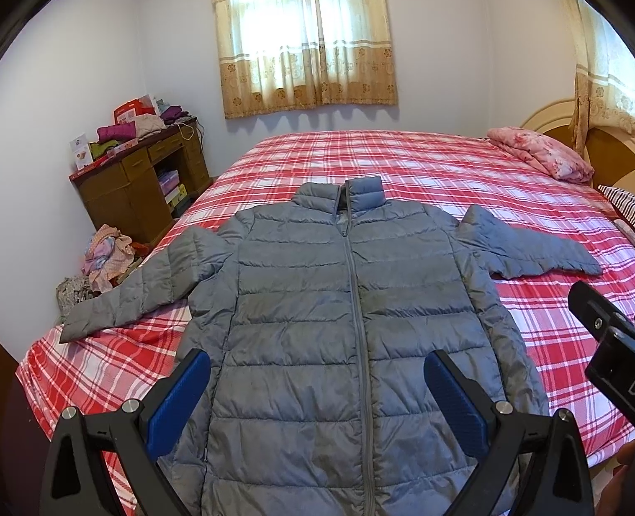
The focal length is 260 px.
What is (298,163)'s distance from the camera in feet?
2.819

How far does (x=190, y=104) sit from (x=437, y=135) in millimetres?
2035

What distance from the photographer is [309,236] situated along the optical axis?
443 millimetres

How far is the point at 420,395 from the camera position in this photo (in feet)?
0.691

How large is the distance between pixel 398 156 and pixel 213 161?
193.8cm

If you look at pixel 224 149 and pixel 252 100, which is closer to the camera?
pixel 252 100

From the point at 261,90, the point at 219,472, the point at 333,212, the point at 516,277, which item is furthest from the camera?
the point at 261,90

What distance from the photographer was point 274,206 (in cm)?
52.5

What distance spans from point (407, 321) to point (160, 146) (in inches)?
76.85

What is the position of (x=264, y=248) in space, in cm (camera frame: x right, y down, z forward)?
(-8.8, -1.6, 42.4)

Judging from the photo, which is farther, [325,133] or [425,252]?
[325,133]

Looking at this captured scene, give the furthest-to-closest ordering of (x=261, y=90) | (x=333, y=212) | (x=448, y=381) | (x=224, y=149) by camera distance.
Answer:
(x=224, y=149) > (x=261, y=90) > (x=333, y=212) > (x=448, y=381)

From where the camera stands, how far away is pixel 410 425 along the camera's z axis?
19.2cm

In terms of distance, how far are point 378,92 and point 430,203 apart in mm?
1699

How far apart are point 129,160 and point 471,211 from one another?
5.598ft

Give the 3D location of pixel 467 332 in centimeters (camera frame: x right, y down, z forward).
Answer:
(17.1, 8.3, 24.9)

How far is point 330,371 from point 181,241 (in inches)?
14.46

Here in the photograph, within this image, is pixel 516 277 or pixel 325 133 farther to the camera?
pixel 325 133

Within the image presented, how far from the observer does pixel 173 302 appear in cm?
35.2

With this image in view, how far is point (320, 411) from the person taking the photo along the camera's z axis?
0.220 meters

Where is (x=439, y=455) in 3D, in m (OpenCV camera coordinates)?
(0.115, 0.182, 0.166)

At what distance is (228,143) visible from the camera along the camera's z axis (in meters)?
2.096

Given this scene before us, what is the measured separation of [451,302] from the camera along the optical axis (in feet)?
0.934
